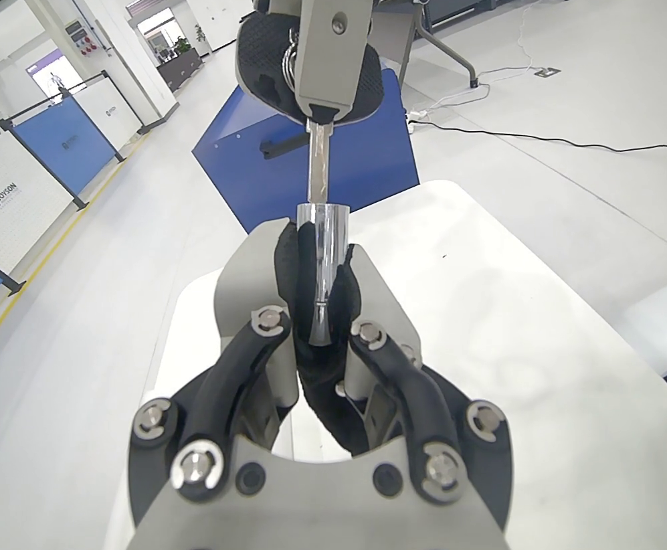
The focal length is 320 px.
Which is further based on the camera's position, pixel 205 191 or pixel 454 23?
pixel 454 23

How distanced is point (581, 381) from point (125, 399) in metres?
1.590

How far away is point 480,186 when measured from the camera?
4.960 feet

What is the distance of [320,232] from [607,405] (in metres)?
0.344

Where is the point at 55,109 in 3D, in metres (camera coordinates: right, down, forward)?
(-3.552, -2.099, 3.653)

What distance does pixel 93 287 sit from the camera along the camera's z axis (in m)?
2.163

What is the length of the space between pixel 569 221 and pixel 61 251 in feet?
12.996

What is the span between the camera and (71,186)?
12.090ft

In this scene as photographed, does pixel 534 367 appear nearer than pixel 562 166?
Yes

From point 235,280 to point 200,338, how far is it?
509 mm

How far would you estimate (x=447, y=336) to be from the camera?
1.305 ft

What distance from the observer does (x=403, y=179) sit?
667 mm

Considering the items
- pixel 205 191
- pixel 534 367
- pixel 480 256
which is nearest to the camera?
pixel 534 367

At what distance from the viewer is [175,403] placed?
0.076 metres

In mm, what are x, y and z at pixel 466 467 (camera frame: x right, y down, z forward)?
(27, 39, 67)

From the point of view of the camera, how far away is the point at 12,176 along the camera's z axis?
2926mm

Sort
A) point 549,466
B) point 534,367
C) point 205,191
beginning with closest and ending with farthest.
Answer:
1. point 549,466
2. point 534,367
3. point 205,191

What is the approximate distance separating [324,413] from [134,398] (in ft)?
5.090

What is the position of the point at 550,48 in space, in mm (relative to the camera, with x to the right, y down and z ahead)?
(1679, -1734, 2284)

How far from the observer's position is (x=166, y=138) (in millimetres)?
4665

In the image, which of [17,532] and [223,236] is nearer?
[17,532]

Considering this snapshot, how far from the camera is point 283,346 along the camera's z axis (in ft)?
0.265

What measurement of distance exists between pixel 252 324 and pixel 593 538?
0.329 meters
